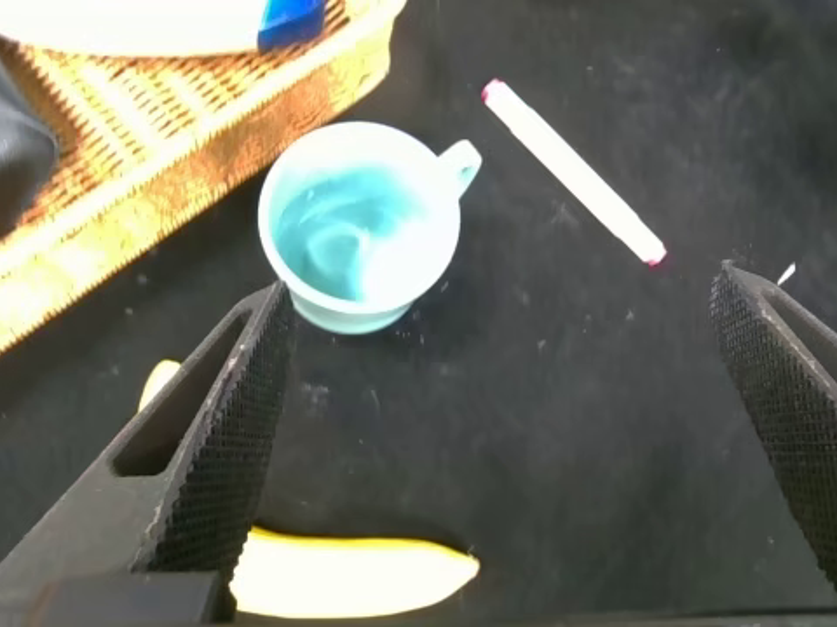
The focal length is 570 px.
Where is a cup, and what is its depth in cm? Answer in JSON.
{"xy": [360, 227], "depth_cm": 31.0}
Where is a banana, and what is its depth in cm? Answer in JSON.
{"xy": [353, 575], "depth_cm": 25.8}
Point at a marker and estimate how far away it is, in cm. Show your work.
Pixel: (572, 171)
Endpoints: (486, 85), (661, 260)
Span in pixels = sqrt((661 - 486)^2 + (260 - 85)^2) = 247 px
Physical span ≈ 15.8 cm
Depth = focal length * physical span / span in pixels = 570 * 15.8 / 247 = 36.5 cm
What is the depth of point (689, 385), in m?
0.350
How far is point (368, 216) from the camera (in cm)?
30.5
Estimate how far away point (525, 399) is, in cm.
32.1
